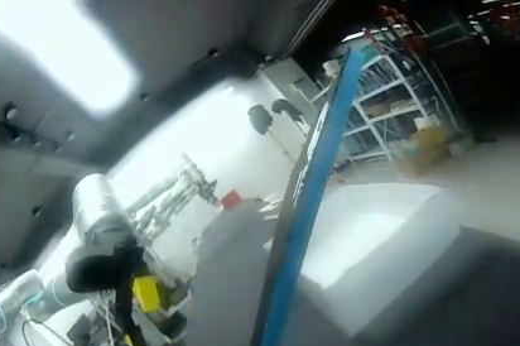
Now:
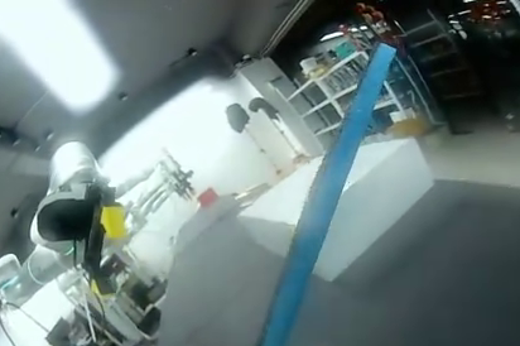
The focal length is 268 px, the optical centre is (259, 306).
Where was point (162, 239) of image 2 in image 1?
[185, 240]
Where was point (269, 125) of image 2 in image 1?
[292, 127]
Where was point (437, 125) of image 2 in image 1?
[461, 133]
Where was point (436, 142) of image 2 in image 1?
[460, 151]
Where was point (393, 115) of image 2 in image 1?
[417, 121]
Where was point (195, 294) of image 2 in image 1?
[220, 318]
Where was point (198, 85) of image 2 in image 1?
[220, 86]
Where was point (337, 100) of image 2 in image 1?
[361, 103]
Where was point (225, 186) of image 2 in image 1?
[248, 189]
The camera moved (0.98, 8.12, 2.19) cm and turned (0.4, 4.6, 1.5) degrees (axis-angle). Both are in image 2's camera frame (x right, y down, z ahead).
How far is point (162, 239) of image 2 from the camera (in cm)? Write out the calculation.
Match in image 1: (185, 240)
Lens distortion: too large to triangulate
Depth by eye: about 404.2 cm
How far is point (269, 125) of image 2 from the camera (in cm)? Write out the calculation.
Match in image 1: (292, 127)
Lens distortion: too large to triangulate
Depth by eye: about 400.0 cm
